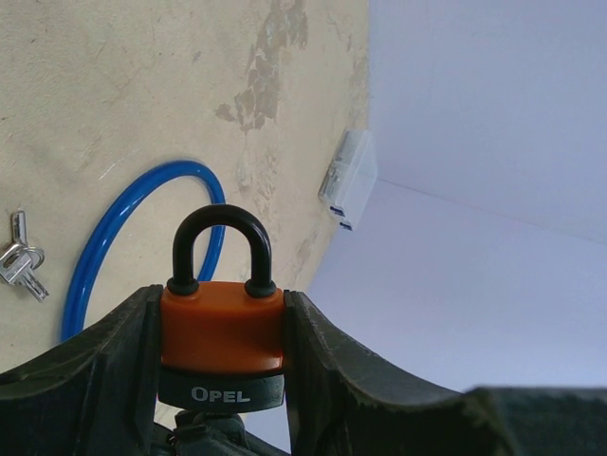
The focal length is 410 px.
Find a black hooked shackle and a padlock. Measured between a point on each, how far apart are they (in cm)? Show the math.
Black hooked shackle: pixel (218, 214), depth ≈ 12.8 cm
Padlock: pixel (221, 375), depth ≈ 13.8 cm
Gap across the image ≈ 5.4 cm
Depth gap = 13.8 - 12.8 = 1.0 cm
Distance = sqrt(gap across the image^2 + depth gap^2) = sqrt(5.4^2 + 1.0^2) = 5.5 cm
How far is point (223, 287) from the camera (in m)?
0.14
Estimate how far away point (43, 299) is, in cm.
24.3
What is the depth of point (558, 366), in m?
0.72
